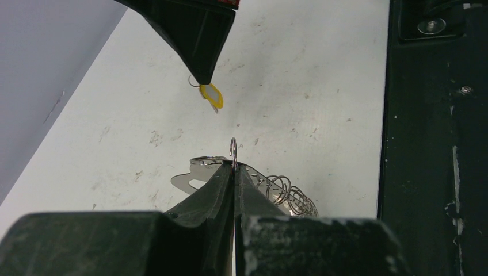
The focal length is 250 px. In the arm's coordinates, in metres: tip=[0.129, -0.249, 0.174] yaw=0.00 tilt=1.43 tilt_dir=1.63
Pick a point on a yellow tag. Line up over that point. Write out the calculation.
Yellow tag: at (210, 93)
Where the gripper would land: (291, 225)
Offset right in the image ≈ -0.054 m
Offset up in the image ≈ 0.120 m
Image right, in the arm's axes = (cos(yaw), sin(yaw)) = (cos(0.00), sin(0.00)) = (1.000, 0.000)
Image up, in the arm's axes = (-sin(yaw), cos(yaw)) = (0.000, 1.000)
Move = offset right × image right + offset up × image up = -0.054 × (1.000, 0.000) + 0.120 × (0.000, 1.000) = (-0.054, 0.120) m
Goal = tip + move = (0.129, -0.249) + (-0.054, 0.120) = (0.075, -0.129) m
Length of the move = √((-0.054)² + 0.120²) = 0.132 m
Already lined up (within 0.02 m)? 0.132 ≥ 0.02, so no
